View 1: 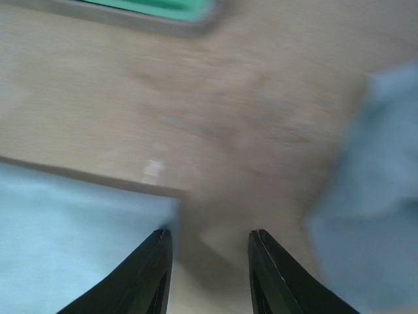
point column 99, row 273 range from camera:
10.5cm
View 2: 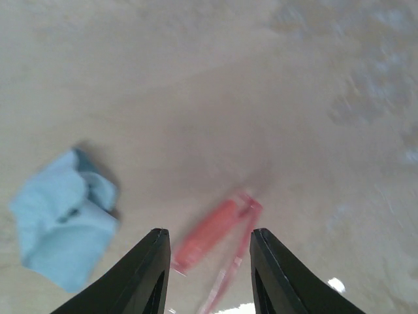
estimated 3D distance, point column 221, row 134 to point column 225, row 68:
5.1cm
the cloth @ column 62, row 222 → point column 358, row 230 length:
20.6cm
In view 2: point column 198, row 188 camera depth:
18.6cm
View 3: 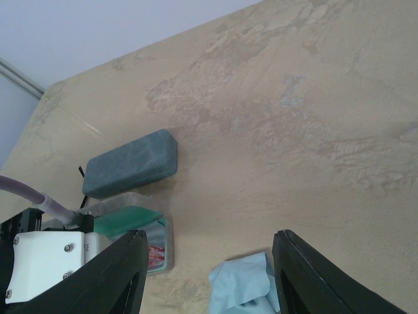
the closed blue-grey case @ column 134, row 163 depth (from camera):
37.4cm
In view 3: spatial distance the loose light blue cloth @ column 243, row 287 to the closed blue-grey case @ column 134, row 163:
22.6cm
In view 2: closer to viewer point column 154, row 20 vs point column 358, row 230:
point column 358, row 230
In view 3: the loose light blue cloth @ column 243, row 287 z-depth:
24.2cm
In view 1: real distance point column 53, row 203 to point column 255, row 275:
8.4cm
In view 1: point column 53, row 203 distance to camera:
10.4cm
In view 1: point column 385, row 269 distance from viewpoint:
8.9cm
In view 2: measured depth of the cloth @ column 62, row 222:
17.9cm
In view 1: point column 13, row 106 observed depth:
10.2cm
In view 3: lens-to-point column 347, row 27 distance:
36.4cm
